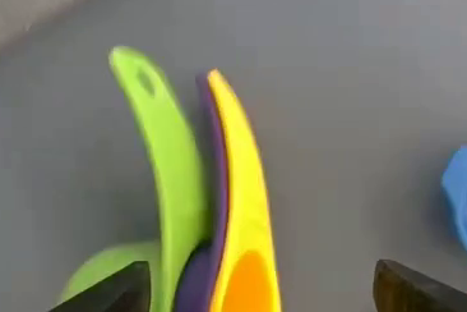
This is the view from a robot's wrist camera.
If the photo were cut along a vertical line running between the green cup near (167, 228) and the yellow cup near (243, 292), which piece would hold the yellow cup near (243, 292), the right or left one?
Right
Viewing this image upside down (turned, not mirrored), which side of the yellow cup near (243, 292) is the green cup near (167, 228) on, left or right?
Right
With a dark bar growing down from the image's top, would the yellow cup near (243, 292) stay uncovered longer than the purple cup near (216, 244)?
Yes
